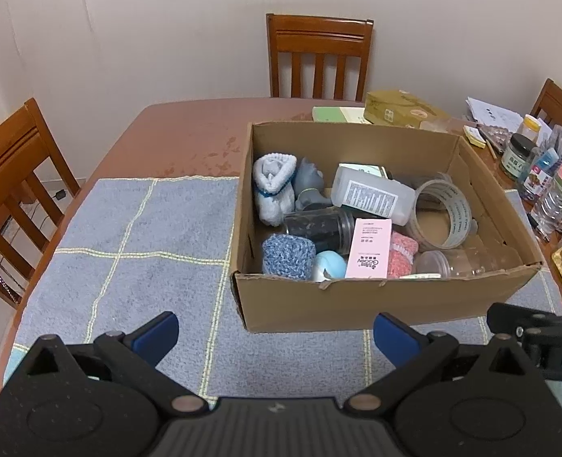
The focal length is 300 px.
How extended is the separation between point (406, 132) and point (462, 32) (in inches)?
39.68

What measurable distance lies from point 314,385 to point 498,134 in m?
0.709

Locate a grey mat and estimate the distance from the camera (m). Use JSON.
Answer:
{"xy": [130, 234], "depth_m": 0.365}

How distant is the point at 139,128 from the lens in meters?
0.568

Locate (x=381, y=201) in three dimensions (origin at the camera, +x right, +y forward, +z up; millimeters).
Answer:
(104, 300, 28)

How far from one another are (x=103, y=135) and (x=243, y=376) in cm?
148.7

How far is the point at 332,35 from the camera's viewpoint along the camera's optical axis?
3.006 feet

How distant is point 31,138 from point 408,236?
78.5 centimetres

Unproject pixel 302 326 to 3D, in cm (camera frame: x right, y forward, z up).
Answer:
(1.9, 26.3, -8.9)

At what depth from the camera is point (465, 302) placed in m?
0.236

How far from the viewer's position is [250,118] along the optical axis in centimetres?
57.3

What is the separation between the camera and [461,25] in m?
0.830

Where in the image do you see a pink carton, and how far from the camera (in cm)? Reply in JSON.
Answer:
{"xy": [370, 249], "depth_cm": 27.6}

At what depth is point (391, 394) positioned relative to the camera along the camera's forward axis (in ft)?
0.199

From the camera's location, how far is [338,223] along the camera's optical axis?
0.319 m

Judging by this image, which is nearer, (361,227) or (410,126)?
(361,227)

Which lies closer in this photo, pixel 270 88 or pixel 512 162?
pixel 512 162

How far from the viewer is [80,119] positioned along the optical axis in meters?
1.210

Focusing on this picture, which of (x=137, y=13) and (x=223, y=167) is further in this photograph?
(x=137, y=13)
